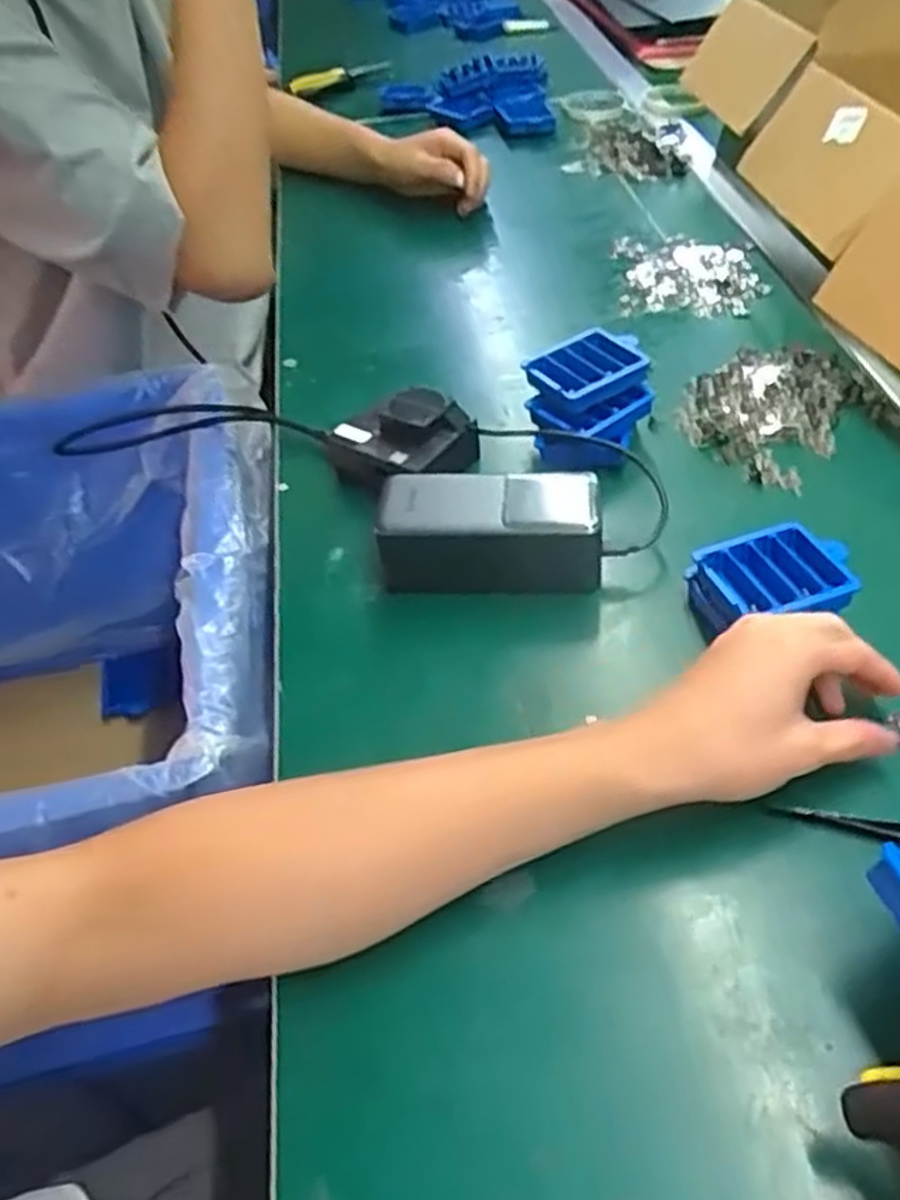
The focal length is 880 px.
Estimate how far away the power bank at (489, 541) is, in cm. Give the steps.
Edge pixels: (374, 533), (601, 533)
Real size ≈ 13.6 cm
Size in the image = 601 - 374 = 227 px
Depth = focal length * real size / size in the image = 880 * 13.6 / 227 = 52.7 cm
